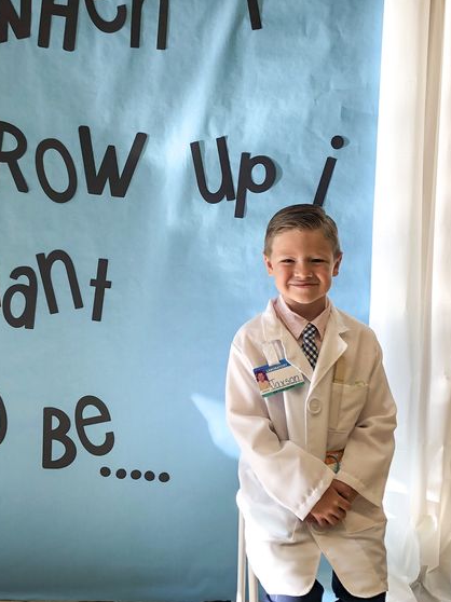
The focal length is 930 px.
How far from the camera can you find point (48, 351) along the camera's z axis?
8.33 feet

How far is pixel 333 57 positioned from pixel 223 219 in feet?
1.66

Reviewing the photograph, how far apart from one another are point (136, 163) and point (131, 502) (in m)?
0.95

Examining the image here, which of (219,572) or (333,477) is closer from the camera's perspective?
(333,477)

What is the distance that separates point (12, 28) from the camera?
232 cm

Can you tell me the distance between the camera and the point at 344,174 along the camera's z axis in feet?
7.97

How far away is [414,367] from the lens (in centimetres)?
244

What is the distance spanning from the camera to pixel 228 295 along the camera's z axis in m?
2.51

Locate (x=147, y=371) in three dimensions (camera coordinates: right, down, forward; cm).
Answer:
(-21, 19, 256)

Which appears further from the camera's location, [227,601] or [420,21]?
[227,601]

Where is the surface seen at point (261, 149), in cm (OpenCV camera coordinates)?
(9, -39, 240)

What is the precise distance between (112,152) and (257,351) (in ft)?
2.18

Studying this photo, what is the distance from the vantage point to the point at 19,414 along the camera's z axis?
2.58 m

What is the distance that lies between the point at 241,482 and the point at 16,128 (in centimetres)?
106

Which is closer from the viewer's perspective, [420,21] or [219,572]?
[420,21]

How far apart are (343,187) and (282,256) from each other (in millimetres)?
406

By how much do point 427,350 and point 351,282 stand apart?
10.3 inches

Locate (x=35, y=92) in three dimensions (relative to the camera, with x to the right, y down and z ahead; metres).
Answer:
(-0.50, -0.54, 2.37)

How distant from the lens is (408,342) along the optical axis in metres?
2.42

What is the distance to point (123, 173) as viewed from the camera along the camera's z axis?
2.42 metres

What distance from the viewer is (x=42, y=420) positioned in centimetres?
259
